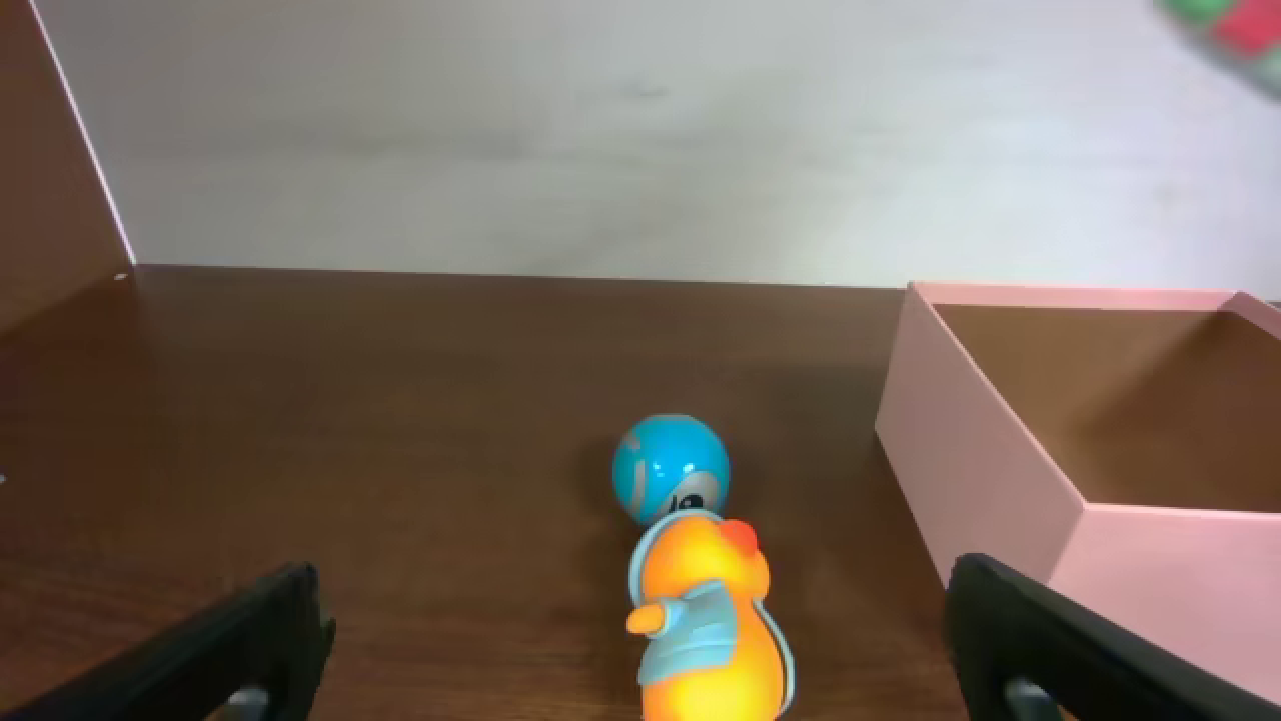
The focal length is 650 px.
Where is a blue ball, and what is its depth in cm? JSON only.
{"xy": [669, 459], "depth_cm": 31.4}
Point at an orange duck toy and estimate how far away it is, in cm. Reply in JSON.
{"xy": [717, 669], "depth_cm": 22.2}
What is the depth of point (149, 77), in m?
0.576
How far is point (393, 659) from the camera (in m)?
0.276
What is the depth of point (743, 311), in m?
0.575
